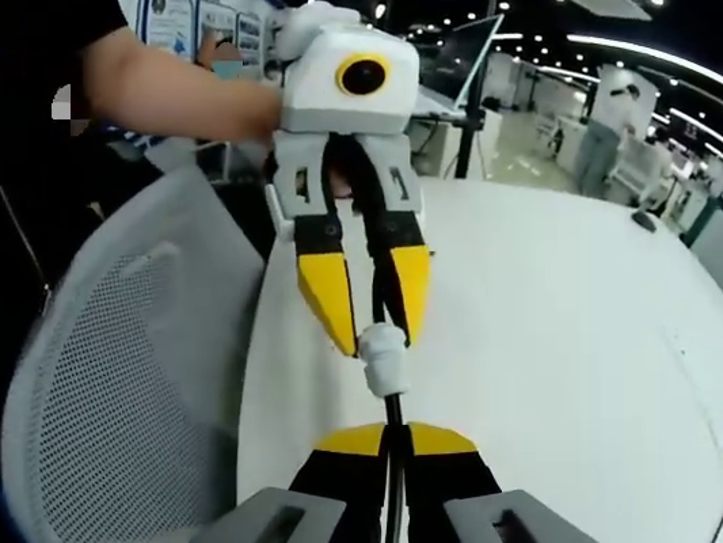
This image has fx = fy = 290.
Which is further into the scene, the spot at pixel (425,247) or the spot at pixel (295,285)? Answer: spot at pixel (295,285)
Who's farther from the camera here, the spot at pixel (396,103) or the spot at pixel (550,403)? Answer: spot at pixel (550,403)
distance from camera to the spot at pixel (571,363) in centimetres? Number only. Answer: 23.9
